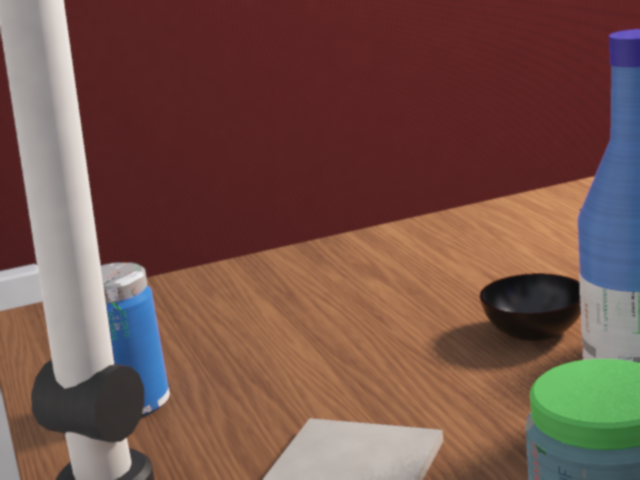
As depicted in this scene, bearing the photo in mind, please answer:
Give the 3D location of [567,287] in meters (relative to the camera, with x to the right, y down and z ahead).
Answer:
(0.223, 0.043, 1.021)

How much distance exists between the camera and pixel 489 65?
353.8 centimetres

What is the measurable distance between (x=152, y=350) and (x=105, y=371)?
0.569 feet

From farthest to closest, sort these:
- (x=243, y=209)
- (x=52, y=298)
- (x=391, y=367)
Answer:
(x=243, y=209), (x=391, y=367), (x=52, y=298)

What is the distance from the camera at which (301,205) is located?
12.180 feet

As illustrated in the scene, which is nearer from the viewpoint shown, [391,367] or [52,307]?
[52,307]

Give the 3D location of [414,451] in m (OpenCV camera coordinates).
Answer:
(0.068, 0.153, 0.818)

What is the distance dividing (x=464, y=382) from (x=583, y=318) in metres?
0.215

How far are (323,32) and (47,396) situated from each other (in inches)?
112.98

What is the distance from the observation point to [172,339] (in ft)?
3.556

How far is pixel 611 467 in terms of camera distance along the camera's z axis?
542 mm

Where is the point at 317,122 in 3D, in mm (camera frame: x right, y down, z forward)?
(-8, -376, 3618)

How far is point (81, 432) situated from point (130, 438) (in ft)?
0.501

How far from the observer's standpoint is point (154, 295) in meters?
1.201

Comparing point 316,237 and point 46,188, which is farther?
point 316,237

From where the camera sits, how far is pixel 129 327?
2.972ft

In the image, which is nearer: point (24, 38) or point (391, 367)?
point (24, 38)

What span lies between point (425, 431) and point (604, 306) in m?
0.196

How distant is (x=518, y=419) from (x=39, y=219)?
1.277 ft

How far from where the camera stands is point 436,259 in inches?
47.52

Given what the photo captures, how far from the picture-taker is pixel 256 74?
3574 mm

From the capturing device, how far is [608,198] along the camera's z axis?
2.265 ft

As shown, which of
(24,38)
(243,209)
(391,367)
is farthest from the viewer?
(243,209)
